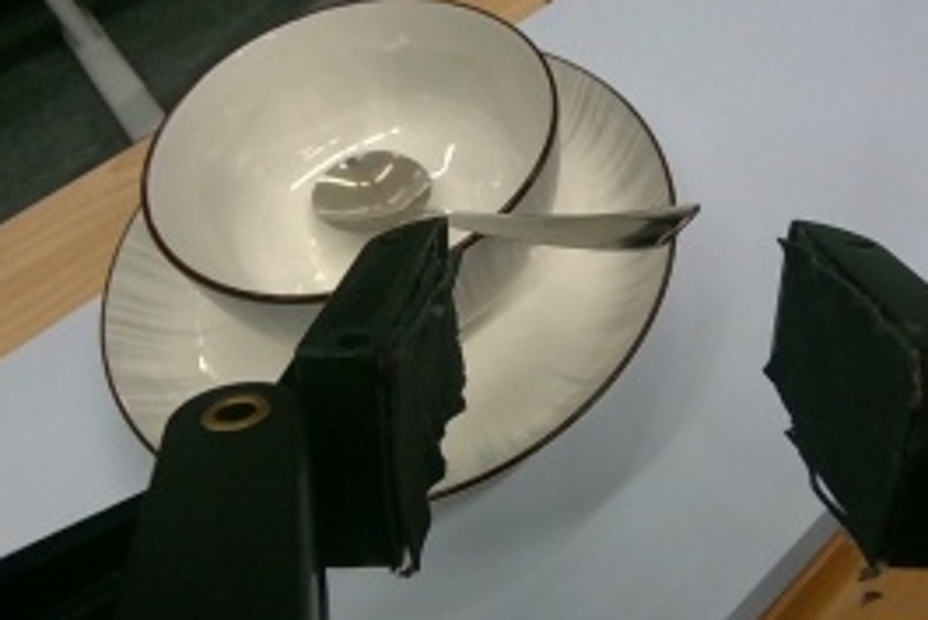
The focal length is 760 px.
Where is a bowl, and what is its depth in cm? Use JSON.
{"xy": [407, 75], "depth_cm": 24.5}
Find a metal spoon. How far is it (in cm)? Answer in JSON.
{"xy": [372, 190], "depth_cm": 24.5}
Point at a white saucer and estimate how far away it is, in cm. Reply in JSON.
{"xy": [194, 338], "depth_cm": 24.1}
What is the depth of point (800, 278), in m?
0.097
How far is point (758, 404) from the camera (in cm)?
22.3
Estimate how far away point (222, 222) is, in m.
0.219
